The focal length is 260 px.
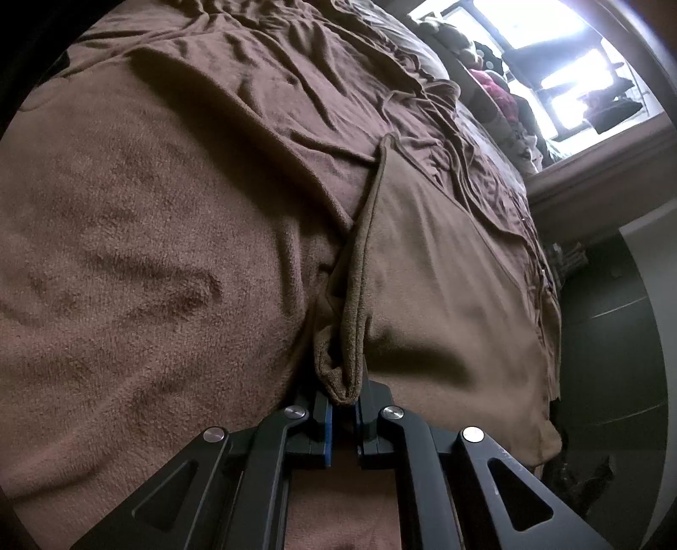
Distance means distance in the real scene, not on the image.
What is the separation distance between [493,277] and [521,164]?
4.694ft

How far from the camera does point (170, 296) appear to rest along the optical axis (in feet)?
0.327

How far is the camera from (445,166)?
391 mm

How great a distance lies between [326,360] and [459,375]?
0.153 metres

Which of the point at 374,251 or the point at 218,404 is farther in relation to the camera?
the point at 374,251

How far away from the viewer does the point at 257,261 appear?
133 mm

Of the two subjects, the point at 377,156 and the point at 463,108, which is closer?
the point at 377,156

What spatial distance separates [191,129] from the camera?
0.411ft

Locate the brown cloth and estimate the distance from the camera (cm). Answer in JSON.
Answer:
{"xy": [427, 271], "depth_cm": 21.2}

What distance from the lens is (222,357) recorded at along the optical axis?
0.351 feet

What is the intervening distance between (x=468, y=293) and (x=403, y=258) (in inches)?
4.65

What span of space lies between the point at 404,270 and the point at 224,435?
0.522ft

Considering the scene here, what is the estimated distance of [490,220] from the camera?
0.437 meters

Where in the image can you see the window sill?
(599, 153)

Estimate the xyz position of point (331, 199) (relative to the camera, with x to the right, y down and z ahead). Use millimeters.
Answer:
(-6, -64, 171)

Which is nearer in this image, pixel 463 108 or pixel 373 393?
pixel 373 393

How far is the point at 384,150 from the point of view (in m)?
0.250

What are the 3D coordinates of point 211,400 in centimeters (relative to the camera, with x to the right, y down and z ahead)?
(-5.6, 4.7, 9.7)

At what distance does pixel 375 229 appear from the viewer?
0.176 meters
